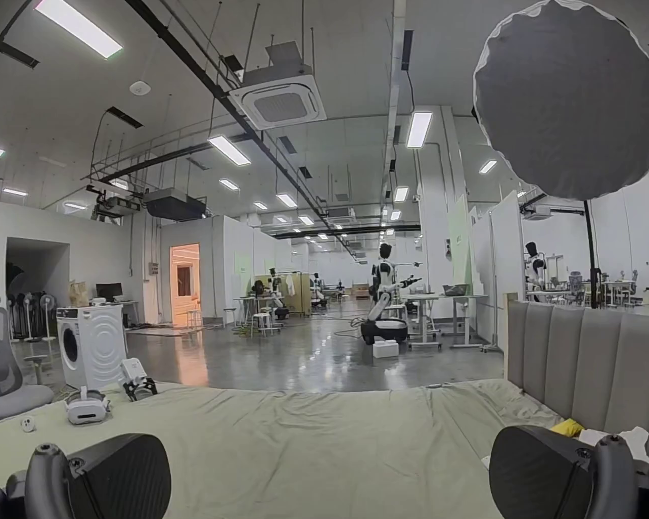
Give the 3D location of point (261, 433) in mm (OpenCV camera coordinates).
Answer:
(-205, 543, 779)

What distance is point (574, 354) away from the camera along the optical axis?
58.2cm

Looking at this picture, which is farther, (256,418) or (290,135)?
(290,135)

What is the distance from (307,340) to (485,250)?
329.6 cm

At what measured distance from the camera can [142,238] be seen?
6915mm

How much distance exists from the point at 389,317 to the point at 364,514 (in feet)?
13.95

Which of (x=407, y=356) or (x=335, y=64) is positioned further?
(x=335, y=64)

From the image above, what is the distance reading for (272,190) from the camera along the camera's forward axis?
26.352 ft

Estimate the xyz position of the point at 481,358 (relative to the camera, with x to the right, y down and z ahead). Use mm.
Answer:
(1850, 1130, 2907)

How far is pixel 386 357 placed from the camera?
348.0 centimetres

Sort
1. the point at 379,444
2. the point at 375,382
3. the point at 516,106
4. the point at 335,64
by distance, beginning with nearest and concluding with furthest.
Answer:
the point at 379,444 → the point at 516,106 → the point at 375,382 → the point at 335,64

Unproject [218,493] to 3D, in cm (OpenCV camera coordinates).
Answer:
(-24.8, 51.8, 47.1)

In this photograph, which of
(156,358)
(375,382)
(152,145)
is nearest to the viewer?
(375,382)

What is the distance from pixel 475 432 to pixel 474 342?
338.3 cm

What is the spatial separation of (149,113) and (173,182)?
83.30 inches

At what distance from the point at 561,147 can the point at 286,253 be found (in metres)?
7.34

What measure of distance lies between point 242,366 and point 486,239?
3.66 metres

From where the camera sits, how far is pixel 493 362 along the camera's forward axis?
8.885 ft

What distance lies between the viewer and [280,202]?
26.491 feet

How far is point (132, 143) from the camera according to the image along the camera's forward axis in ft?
21.17

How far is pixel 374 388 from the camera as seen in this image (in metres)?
2.42

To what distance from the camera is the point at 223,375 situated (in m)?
3.06

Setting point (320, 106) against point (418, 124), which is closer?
point (320, 106)
